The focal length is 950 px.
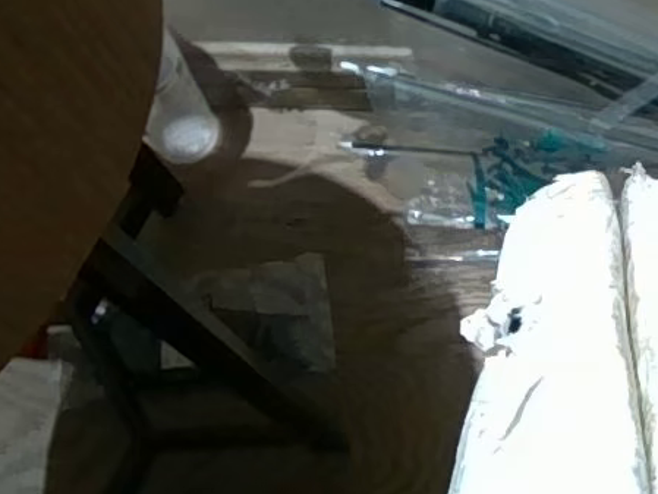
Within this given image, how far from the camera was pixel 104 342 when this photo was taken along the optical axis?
0.800 metres

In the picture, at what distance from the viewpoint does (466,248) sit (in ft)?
2.580

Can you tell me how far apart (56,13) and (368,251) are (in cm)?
50.6

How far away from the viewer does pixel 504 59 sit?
695mm

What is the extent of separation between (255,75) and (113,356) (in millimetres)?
271

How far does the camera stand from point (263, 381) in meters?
0.578

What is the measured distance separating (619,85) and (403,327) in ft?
0.857

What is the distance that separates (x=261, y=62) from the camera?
0.857 meters

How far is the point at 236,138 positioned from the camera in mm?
890

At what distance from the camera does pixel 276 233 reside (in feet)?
2.758

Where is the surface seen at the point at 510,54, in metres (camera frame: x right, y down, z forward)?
(0.128, -0.136, 0.665)

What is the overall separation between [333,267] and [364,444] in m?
0.154

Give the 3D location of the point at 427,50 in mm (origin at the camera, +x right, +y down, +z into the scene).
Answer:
(77, -152, 737)

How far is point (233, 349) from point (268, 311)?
279 mm

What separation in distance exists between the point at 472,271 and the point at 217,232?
8.90 inches

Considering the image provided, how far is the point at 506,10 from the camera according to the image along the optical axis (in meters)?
0.640

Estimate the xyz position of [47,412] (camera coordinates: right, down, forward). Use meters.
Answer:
(-0.219, 0.134, 0.820)

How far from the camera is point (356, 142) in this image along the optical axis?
854 mm
